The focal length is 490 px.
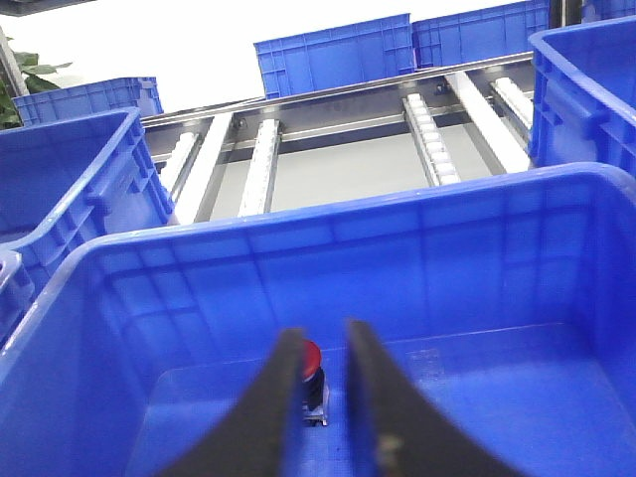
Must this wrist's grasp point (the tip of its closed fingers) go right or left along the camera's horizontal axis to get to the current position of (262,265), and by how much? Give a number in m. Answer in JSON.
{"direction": "left", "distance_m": 0.047}

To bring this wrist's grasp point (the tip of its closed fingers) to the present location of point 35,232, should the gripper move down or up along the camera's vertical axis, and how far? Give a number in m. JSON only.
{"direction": "up", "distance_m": 0.028}

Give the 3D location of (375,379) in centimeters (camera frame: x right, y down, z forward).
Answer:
(1.1, 2.7, 8.6)

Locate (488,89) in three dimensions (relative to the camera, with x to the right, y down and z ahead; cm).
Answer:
(35.2, -27.8, 99.9)

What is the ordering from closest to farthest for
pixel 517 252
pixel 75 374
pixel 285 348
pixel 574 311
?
pixel 285 348
pixel 75 374
pixel 517 252
pixel 574 311

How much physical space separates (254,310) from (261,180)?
16.60 inches

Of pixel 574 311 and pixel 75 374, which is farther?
pixel 574 311

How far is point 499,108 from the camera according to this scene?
0.97 meters

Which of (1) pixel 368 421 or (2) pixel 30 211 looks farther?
(2) pixel 30 211

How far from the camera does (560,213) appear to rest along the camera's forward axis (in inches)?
15.03

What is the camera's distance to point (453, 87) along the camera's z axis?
95.0cm

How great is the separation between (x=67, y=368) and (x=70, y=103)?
163.9 centimetres

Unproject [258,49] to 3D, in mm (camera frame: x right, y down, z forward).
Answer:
(-155, -492, 1357)

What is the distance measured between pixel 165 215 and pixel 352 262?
0.40 metres

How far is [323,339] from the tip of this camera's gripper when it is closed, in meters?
0.35

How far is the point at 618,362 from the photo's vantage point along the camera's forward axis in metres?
0.38

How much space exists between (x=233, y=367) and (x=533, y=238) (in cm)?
29.7

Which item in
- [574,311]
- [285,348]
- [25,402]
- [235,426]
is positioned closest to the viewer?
[235,426]

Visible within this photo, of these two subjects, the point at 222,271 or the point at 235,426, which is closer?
the point at 235,426

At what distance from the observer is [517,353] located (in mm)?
433

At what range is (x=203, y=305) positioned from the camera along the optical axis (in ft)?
1.44

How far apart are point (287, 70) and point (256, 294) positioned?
3.487 feet

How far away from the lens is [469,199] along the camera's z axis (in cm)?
37.4

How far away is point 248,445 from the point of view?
0.07 m

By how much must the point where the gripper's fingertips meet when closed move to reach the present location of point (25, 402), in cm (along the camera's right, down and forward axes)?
(-18.4, 7.8, 19.2)

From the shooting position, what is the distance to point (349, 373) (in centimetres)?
10.0

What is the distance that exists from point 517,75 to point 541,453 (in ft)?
2.68
